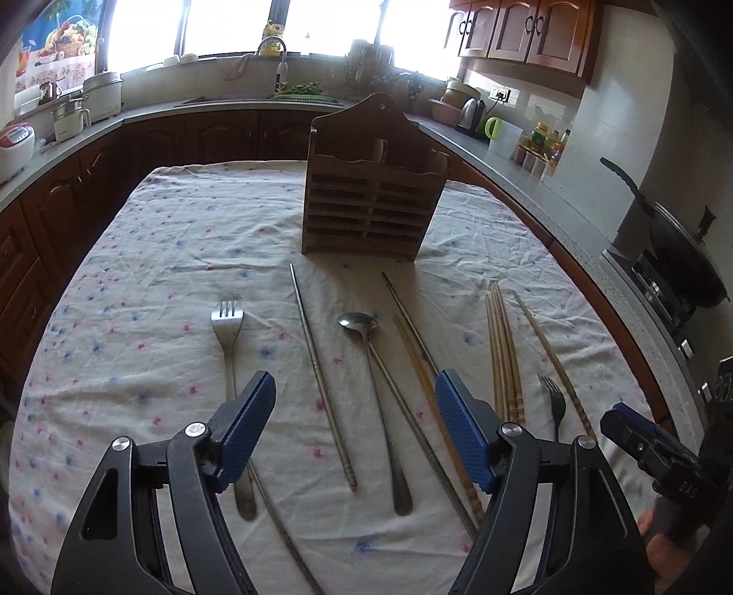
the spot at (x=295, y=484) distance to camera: 15.2 centimetres
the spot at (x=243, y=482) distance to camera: 14.4 centimetres
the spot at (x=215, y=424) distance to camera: 7.5 centimetres
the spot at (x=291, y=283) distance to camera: 27.9 centimetres
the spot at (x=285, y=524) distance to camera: 13.0 centimetres
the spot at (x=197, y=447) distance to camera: 6.4 centimetres
